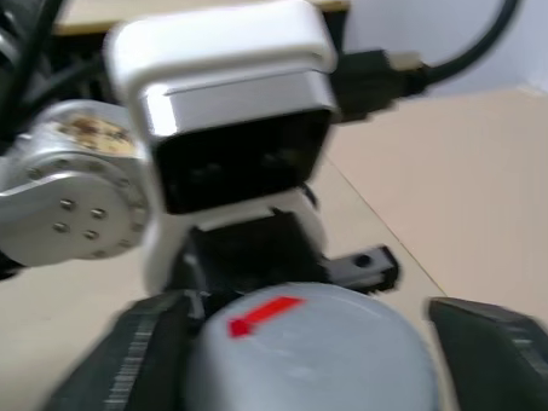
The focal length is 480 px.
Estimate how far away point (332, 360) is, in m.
0.09
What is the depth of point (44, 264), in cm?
20.8
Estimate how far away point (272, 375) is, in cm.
9.0
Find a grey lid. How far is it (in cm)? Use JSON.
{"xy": [313, 406], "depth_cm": 8.5}
